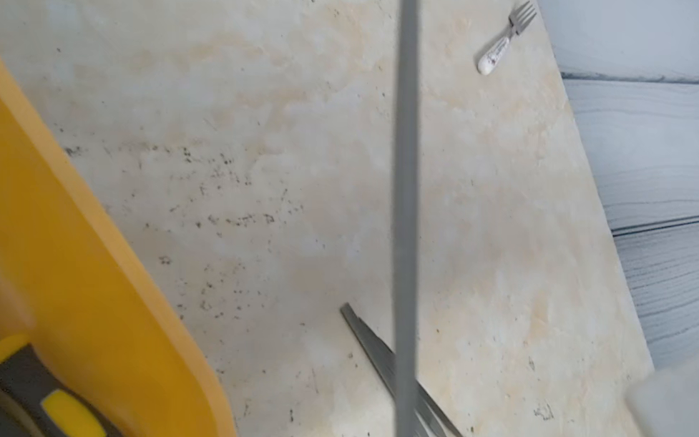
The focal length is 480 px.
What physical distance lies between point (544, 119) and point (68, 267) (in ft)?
1.76

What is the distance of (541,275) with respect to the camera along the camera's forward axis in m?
0.46

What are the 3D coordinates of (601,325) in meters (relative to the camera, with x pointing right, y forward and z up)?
(0.287, 0.518, -0.114)

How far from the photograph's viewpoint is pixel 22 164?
0.15 meters

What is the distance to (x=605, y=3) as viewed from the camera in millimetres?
637

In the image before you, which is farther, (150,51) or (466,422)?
(466,422)

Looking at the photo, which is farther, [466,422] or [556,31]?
[556,31]

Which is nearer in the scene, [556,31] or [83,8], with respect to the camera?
[83,8]

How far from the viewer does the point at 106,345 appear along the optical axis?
168 mm

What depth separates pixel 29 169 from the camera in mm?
147

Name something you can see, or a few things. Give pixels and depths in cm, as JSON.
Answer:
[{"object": "desk", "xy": [243, 64], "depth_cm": 28.6}, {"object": "box", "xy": [103, 264], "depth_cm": 14.8}]

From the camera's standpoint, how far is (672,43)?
0.60 m

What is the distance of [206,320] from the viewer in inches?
8.89

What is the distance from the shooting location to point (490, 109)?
48.0cm

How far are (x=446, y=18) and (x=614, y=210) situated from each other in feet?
1.22

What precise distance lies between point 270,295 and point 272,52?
14.2 cm

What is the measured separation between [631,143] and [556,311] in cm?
31.0

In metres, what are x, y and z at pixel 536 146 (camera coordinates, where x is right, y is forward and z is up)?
(0.213, 0.533, 0.074)
